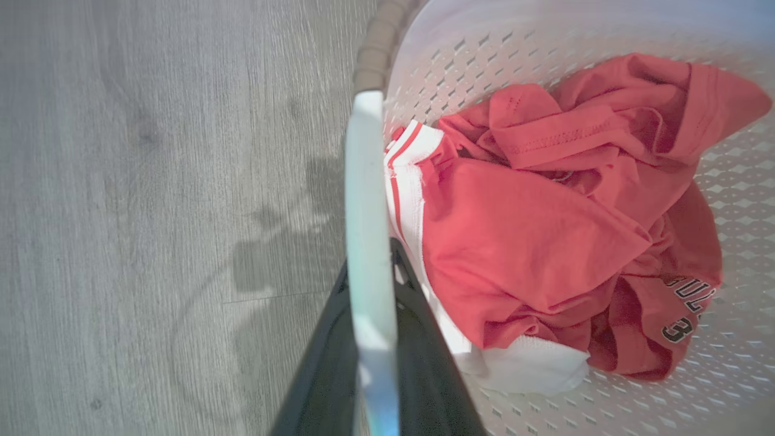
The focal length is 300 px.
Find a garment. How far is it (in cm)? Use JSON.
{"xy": [566, 237], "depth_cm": 17.2}
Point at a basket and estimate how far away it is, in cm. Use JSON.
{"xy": [450, 49], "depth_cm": 13.9}
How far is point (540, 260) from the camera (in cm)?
17.4
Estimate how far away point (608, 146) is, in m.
0.171
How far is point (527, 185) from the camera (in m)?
0.174
